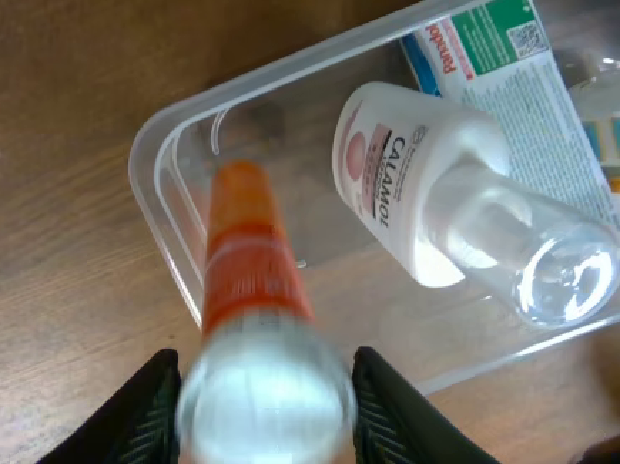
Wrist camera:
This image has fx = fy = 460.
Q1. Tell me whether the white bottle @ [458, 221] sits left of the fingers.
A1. no

